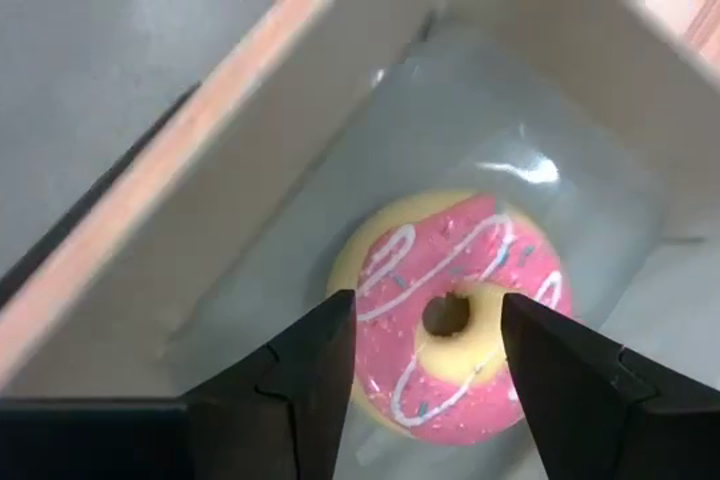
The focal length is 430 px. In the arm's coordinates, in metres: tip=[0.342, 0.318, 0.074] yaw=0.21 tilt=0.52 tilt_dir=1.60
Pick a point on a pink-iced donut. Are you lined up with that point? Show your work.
Pink-iced donut: at (446, 318)
Going straight down, the gripper lands at: (420, 319)
Error right in the image: about 0.009 m
Error up in the image: about 0.000 m
Image right, in the arm's axes = (cos(yaw), sin(yaw)) = (cos(0.21), sin(0.21)) = (0.978, 0.208)
Image up, in the arm's axes = (-sin(yaw), cos(yaw)) = (-0.208, 0.978)
Move = error right * image right + error up * image up = 0.009 * (0.978, 0.208) + 0.000 * (-0.208, 0.978) = (0.009, 0.002) m
New position = tip + move = (0.342, 0.318) + (0.009, 0.002) = (0.351, 0.320) m
Distance to move = sqrt(0.009^2 + 0.002^2) = 0.009 m
Lined up (within 0.02 m)? 0.009 < 0.02, so yes
